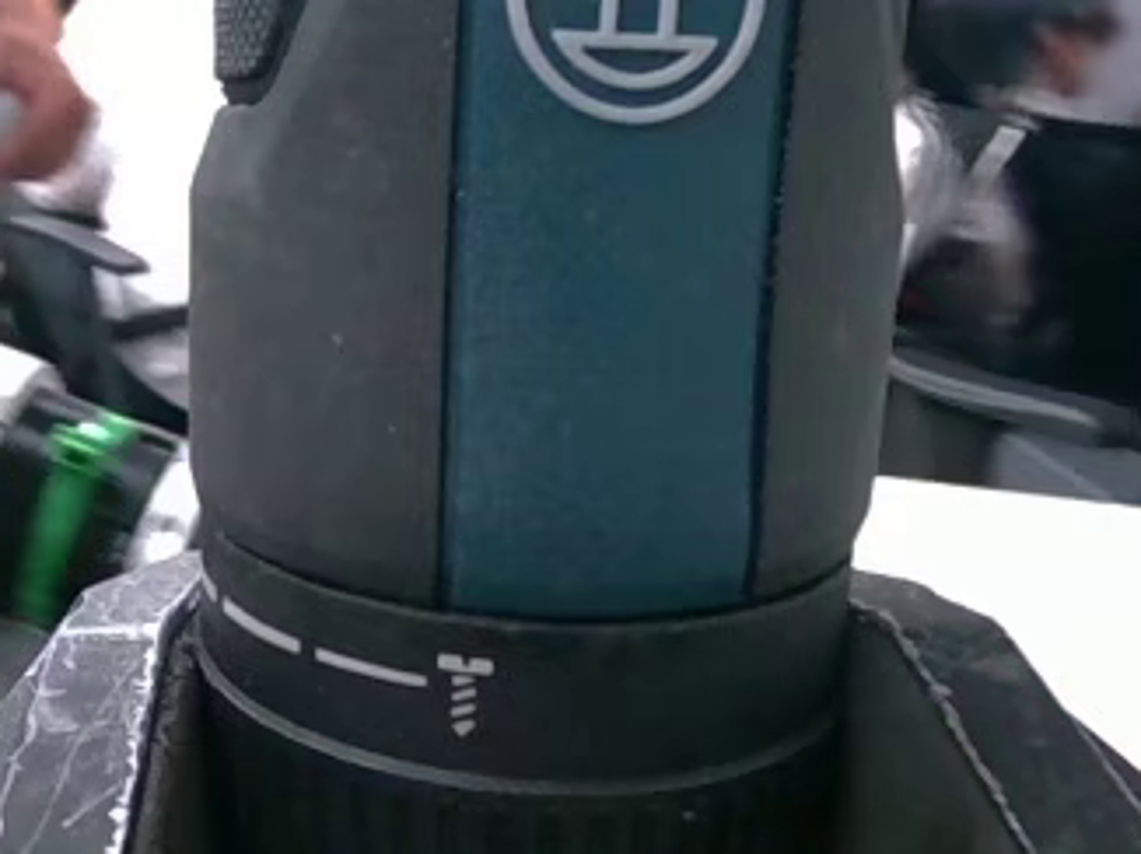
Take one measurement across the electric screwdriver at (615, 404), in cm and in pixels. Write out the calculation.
True size ≈ 3.6 cm
Opposite edges: (197, 387), (875, 415)
Size in pixels = √((875 - 197)² + (415 - 387)²) = 679 px
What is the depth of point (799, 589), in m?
0.073
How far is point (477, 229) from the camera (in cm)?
6.5
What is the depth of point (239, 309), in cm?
7.1
